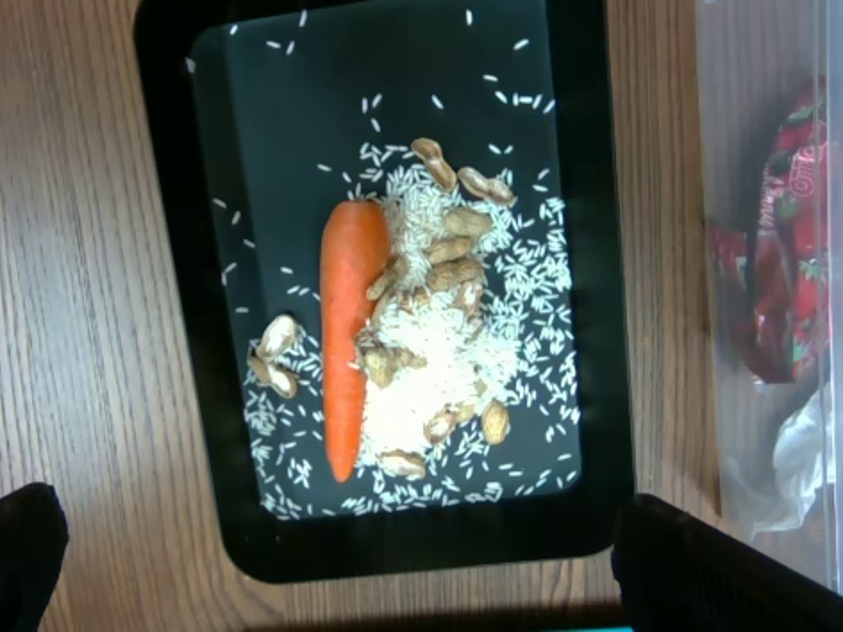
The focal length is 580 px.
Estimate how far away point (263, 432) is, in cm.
29.8
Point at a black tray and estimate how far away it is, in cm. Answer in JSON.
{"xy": [550, 525], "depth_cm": 29.5}
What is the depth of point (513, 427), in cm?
29.1
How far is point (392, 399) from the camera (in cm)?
27.9
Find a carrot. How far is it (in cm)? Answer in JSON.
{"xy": [358, 241], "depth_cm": 25.5}
